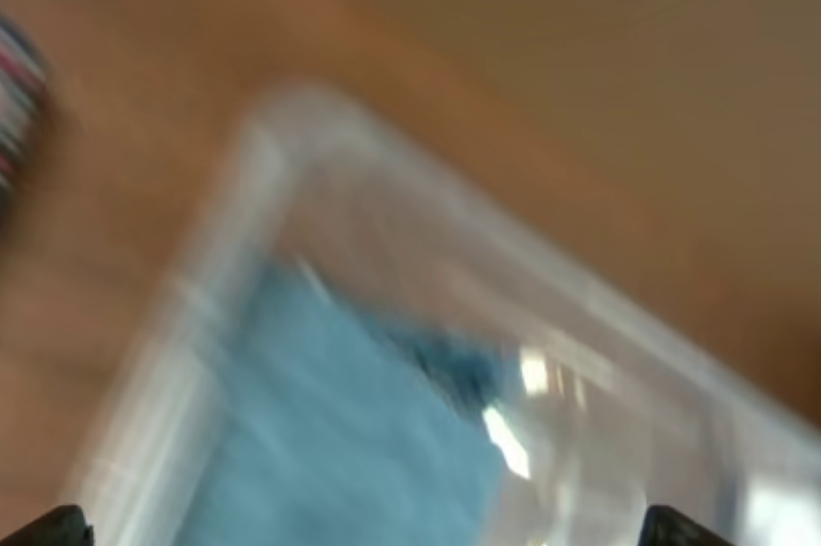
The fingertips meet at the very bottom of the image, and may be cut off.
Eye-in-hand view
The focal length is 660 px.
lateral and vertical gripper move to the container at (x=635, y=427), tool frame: 0.19 m right, 0.22 m down.
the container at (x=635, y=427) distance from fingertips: 0.43 m.
